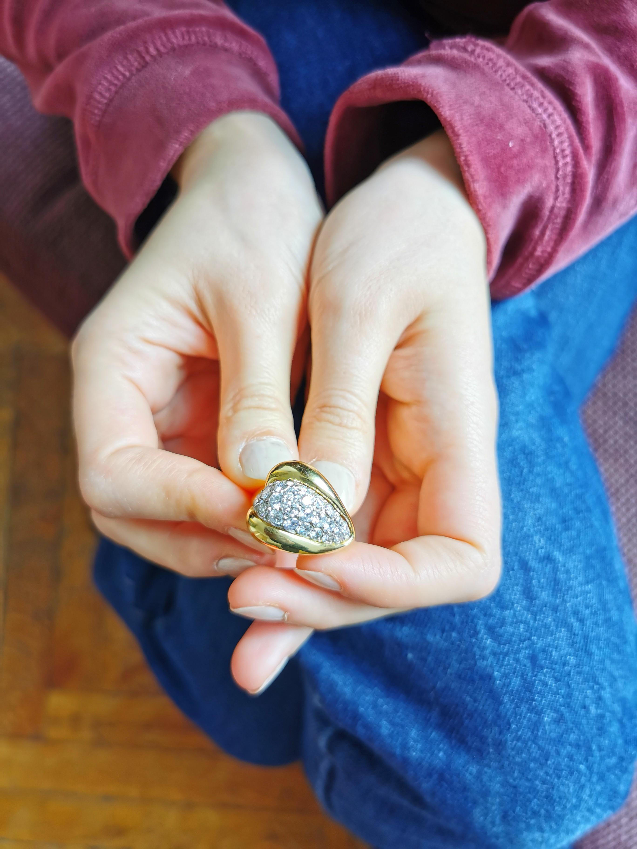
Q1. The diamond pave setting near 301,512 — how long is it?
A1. 2.1 cm

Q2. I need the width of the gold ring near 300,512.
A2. 2.3 cm

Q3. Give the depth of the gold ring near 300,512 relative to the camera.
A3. 21.4 cm

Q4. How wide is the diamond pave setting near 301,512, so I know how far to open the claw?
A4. 1.1 cm

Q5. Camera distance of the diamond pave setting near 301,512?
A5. 21.4 cm

